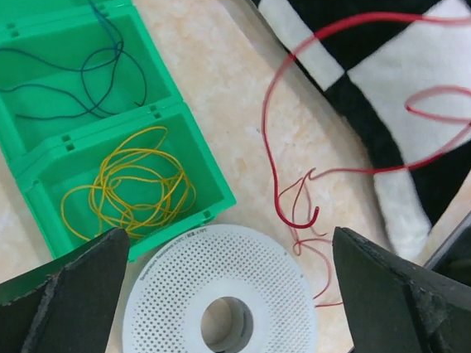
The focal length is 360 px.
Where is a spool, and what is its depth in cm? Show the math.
Position in the image: (222, 265)
Opposite edges: (127, 304), (313, 304)
Size in pixels = 313 − 127 = 186 px
Actual size ≈ 19.3 cm
Distance = focal length × actual size ÷ size in pixels = 360 × 19.3 ÷ 186 = 37.4 cm
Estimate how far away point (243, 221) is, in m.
0.452
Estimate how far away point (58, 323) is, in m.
0.090
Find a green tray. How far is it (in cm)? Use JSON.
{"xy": [66, 169], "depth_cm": 35.7}
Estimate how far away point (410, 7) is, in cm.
39.9
